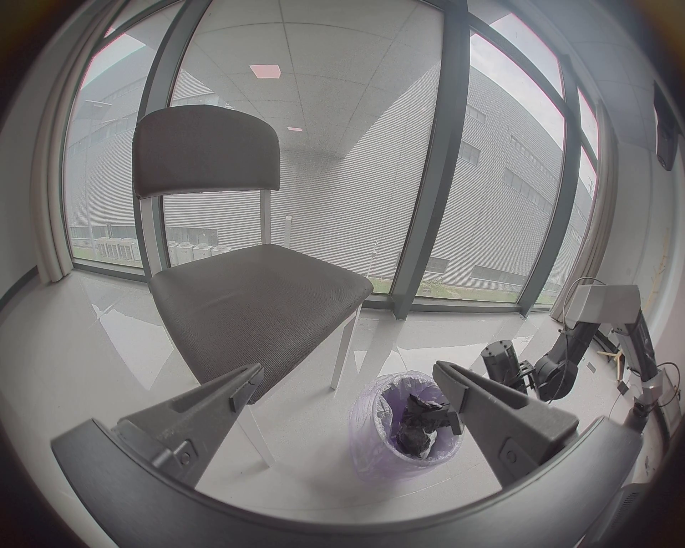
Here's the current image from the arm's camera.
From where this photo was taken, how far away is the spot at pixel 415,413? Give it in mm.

331mm

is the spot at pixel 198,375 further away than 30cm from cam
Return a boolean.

false

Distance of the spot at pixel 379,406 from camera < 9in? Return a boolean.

false

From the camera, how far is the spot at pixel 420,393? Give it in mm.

424mm

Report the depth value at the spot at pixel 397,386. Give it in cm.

42.2cm

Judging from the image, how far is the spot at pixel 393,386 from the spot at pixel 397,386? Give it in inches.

0.5in

